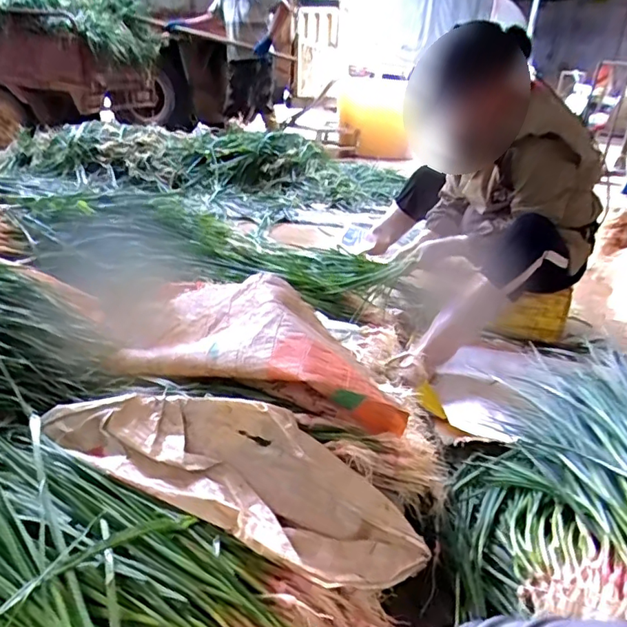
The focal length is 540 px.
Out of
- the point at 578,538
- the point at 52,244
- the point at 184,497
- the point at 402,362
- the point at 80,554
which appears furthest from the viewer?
the point at 52,244

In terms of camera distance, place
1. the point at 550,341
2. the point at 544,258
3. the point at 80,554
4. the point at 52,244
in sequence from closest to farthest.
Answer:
the point at 80,554 < the point at 544,258 < the point at 52,244 < the point at 550,341

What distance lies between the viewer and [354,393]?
0.693m

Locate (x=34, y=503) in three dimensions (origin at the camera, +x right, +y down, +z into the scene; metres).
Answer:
(-0.280, 0.191, 0.542)

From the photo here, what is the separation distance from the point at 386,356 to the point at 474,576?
0.443 m

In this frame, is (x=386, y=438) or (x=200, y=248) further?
(x=200, y=248)

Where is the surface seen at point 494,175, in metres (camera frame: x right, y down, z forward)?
(0.529, -0.404, 1.576)

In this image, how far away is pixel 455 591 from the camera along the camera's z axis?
0.794 m

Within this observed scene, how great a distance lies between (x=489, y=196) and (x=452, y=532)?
1122 millimetres

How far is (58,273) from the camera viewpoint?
1.579 meters

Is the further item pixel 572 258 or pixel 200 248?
pixel 572 258

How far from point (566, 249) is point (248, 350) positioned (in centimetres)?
123.3

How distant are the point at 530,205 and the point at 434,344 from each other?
490mm

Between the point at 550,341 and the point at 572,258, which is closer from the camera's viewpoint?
the point at 572,258

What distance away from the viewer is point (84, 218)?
165.0 centimetres

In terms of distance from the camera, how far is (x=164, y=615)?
491 mm

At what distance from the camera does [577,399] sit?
85.3 centimetres

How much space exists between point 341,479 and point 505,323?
49.98 inches

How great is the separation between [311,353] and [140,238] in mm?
1095

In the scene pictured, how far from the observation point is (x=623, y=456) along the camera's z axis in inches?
27.38

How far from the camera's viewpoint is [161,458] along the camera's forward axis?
0.663m

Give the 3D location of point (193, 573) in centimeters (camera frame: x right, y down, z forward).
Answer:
(-12.4, 26.7, 55.4)

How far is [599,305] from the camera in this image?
7.867ft
